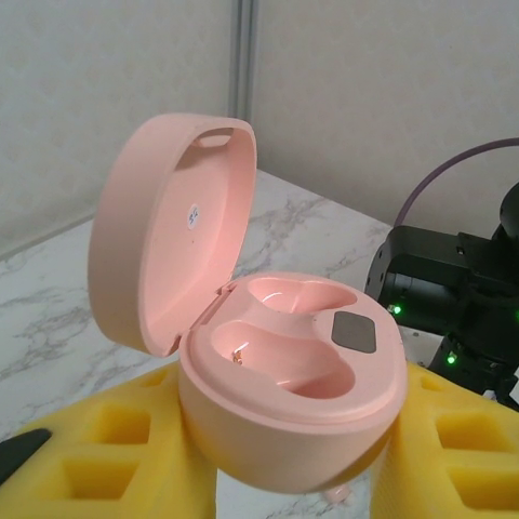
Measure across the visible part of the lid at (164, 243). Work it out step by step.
Physical size ≈ 3.8 cm
Edges: (135, 347), (201, 116)
Apparent size = √((201 − 135)² + (347 − 116)²) = 240 px
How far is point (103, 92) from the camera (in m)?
0.595
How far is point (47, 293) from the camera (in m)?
0.507
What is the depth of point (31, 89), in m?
0.510
